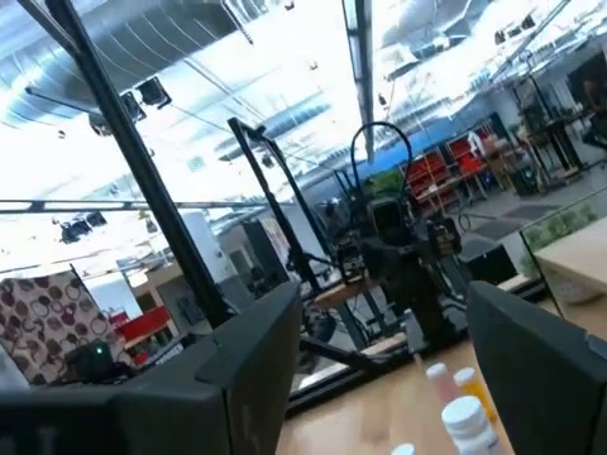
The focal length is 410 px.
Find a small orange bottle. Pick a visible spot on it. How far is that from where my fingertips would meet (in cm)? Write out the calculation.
Where the fingertips would meet: pixel (392, 297), depth ~ 10.9 cm
Small orange bottle: pixel (465, 378), depth ~ 47.4 cm
Forward = object depth - fingertip depth = 47.4 - 10.9 = 36.5 cm
Right of the fingertips ~ 12.1 cm
Down from the fingertips ~ 15.6 cm
Total distance = sqrt(forward**2 + right**2 + down**2) = sqrt(36.5**2 + 12.1**2 + 15.6**2) = 41.5 cm
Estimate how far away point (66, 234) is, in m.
4.151
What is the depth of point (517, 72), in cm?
476.3
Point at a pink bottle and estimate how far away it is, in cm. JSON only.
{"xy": [438, 374], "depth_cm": 52.3}
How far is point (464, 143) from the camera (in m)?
5.009
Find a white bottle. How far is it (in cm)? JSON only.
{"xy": [465, 422], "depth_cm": 36.0}
